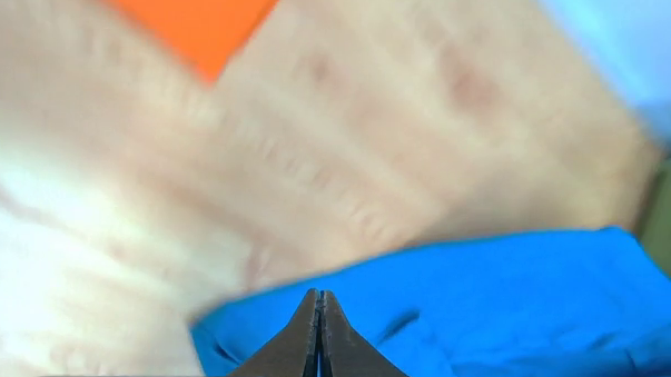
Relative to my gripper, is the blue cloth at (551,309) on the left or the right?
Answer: Right.
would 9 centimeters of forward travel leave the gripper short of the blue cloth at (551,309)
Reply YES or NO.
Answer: YES.
